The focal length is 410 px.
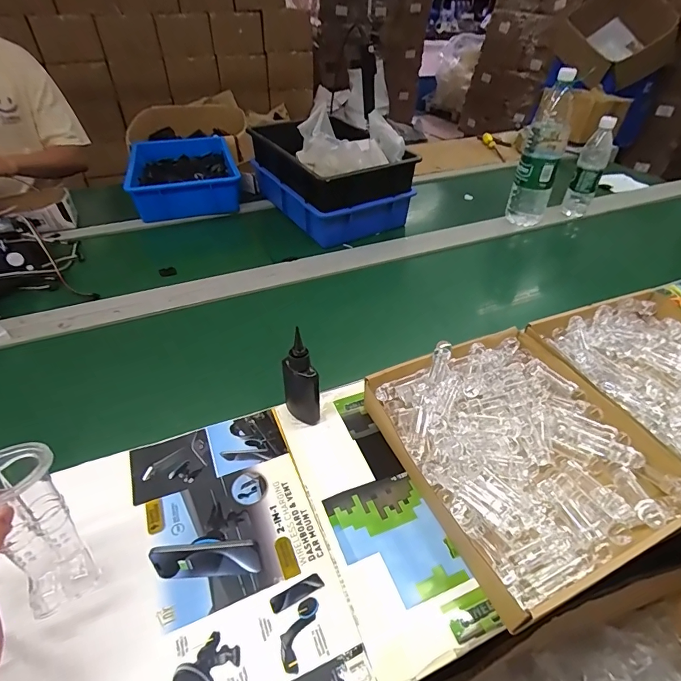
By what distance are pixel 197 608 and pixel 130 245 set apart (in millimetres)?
905

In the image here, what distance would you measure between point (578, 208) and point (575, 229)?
50 mm

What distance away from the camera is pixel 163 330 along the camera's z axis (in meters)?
0.785

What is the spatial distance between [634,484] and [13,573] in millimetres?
644

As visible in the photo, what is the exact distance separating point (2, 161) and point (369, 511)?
130.4cm

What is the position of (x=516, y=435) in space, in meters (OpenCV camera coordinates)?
(0.207, 0.111, 0.481)

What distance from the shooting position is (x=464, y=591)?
40.4 centimetres

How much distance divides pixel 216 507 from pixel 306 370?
186 mm

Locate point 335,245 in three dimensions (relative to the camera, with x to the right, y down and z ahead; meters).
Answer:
(-0.012, -0.220, 0.949)

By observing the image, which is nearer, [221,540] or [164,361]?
[221,540]

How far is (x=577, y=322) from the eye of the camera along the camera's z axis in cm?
62.9

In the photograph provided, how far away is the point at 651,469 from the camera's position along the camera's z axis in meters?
0.473

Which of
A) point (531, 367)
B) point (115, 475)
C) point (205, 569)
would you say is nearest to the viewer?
point (205, 569)

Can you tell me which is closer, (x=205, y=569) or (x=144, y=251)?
(x=205, y=569)

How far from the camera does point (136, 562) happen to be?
416 millimetres

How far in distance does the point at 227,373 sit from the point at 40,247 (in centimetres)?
46.8

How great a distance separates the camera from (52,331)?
28.12 inches

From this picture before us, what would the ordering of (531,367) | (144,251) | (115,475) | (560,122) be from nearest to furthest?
1. (115,475)
2. (531,367)
3. (560,122)
4. (144,251)

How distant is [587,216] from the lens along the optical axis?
1069 millimetres

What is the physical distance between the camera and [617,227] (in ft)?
3.813

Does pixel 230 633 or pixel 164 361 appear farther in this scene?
pixel 164 361

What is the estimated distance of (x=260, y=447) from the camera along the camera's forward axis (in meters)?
0.526

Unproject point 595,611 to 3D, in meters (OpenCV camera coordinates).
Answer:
(0.402, 0.428, 0.646)
